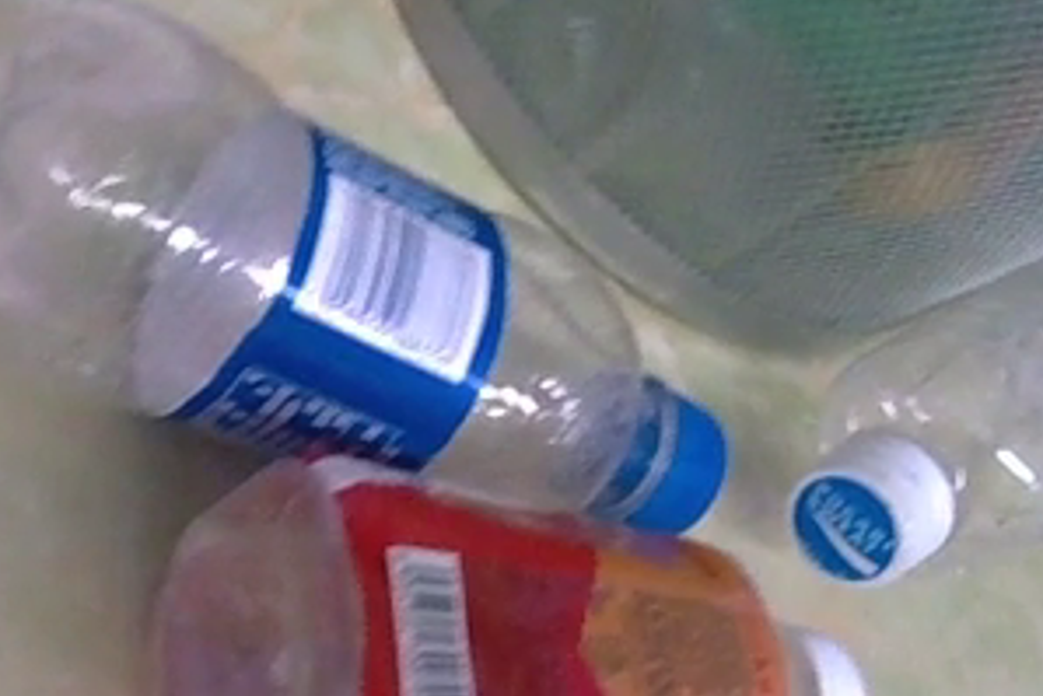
Asked to hand over the right-hand one of the two as seen in the picture, which would you give, the white cap at (876,508) or the blue-white cap at (666,484)?
1. the blue-white cap 2. the white cap
2
Where would the white cap at (876,508) land, bottom or top, once the image is given a quarter-turn counterclockwise?
1. top 2. bottom
1
